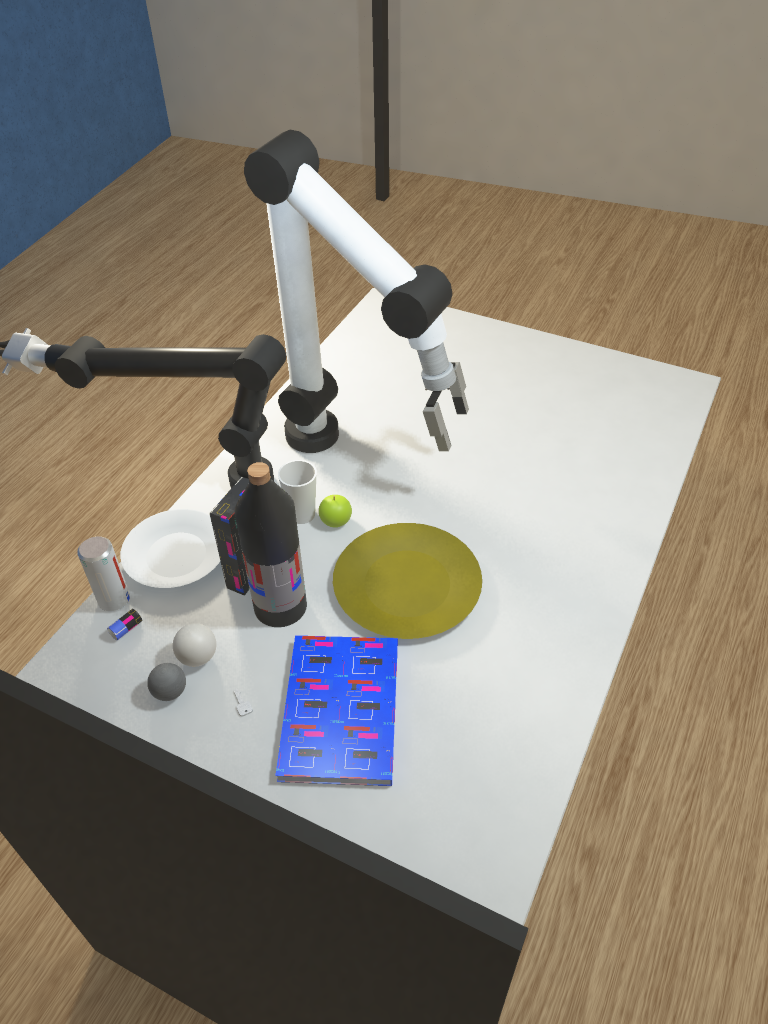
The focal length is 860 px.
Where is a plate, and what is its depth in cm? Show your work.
Location: (407, 580)
Edges: (333, 581), (481, 581)
Span in the image = 481 - 333 = 148 px
Physical span: about 24.8 cm
Depth = focal length * physical span / span in the image = 860 * 24.8 / 148 = 144.1 cm
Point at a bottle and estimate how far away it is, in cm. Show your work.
Location: (271, 549)
Edges: (242, 548), (298, 541)
Span in the image = sqrt((298 - 242)^2 + (548 - 541)^2) = 56 px
Physical span: about 8.2 cm
Depth = focal length * physical span / span in the image = 860 * 8.2 / 56 = 125.9 cm
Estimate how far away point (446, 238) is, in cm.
403.7
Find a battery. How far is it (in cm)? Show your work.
Location: (124, 624)
Edges: (111, 634), (138, 613)
Span in the image = sqrt((138 - 111)^2 + (634 - 613)^2) = 34 px
Physical span: about 5.2 cm
Depth = focal length * physical span / span in the image = 860 * 5.2 / 34 = 131.5 cm
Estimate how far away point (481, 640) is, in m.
1.368
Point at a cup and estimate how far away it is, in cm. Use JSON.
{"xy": [303, 492], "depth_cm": 148.1}
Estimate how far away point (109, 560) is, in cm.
133.9
